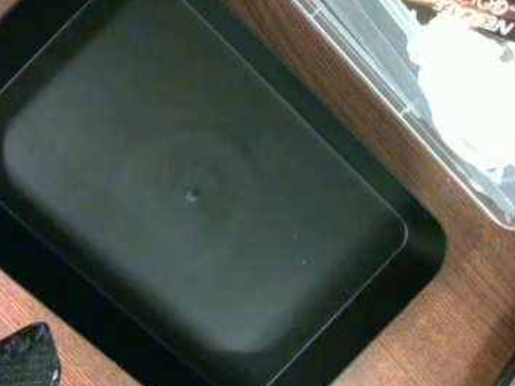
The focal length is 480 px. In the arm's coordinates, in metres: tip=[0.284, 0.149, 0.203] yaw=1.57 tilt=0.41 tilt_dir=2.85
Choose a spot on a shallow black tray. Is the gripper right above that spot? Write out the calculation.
Shallow black tray: pixel (120, 146)
Spot straight below the gripper: (249, 210)
Error right in the picture ≈ -0.079 m
Error up in the picture ≈ 0.040 m
Picture right, in the arm's axes = (cos(yaw), sin(yaw)) = (cos(1.57), sin(1.57)) = (0.001, 1.000)
Picture up, in the arm's axes = (-sin(yaw), cos(yaw)) = (-1.000, 0.001)
Move = error right * picture right + error up * picture up = -0.079 * (0.001, 1.000) + 0.040 * (-1.000, 0.001) = (-0.040, -0.079) m
Target = tip + move = (0.284, 0.149) + (-0.040, -0.079) = (0.244, 0.070) m
Length of the move = sqrt((-0.040)^2 + (-0.079)^2) = 0.089 m
Lined up (within 0.02 m)? 0.089 >= 0.02, so no
